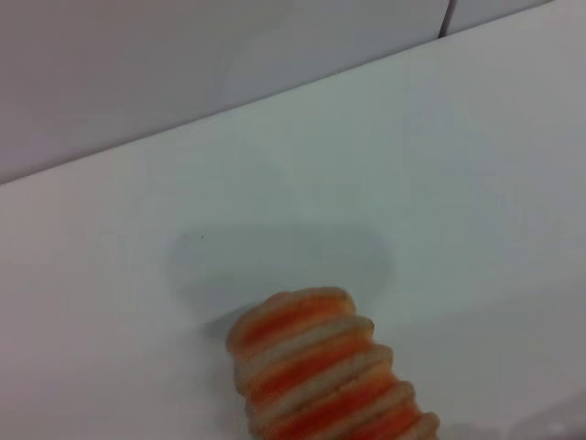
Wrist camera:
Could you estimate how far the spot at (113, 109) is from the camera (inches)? That's 10.6 inches.
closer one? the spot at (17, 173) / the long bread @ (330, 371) That's the long bread @ (330, 371).
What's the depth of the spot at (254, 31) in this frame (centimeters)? Around 26.0 centimeters.
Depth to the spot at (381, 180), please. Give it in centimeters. I'd estimate 28.4 centimeters.
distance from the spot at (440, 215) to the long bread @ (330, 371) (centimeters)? Estimated: 11.4 centimeters.
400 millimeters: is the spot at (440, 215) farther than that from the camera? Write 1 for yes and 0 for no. 0
